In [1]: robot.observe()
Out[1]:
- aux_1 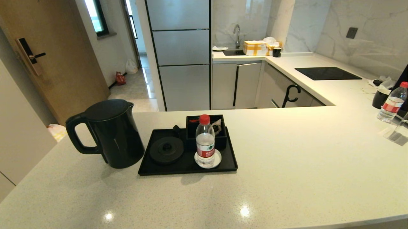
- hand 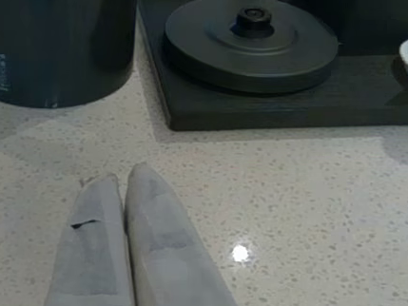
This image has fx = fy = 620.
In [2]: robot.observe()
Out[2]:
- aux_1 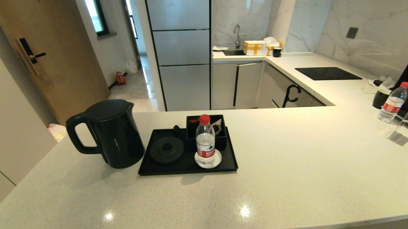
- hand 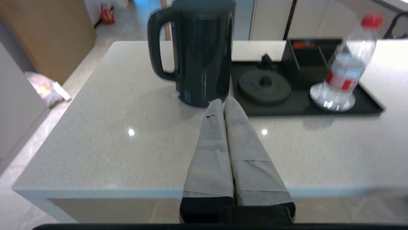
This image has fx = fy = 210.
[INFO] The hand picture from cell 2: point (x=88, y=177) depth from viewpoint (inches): 15
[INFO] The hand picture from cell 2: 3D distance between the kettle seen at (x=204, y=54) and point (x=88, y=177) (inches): 13
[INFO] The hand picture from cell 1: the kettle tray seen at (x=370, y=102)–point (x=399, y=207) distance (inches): 5
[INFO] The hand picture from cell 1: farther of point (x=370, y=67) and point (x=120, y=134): point (x=370, y=67)
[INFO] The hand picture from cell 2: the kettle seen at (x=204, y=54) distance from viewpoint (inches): 17
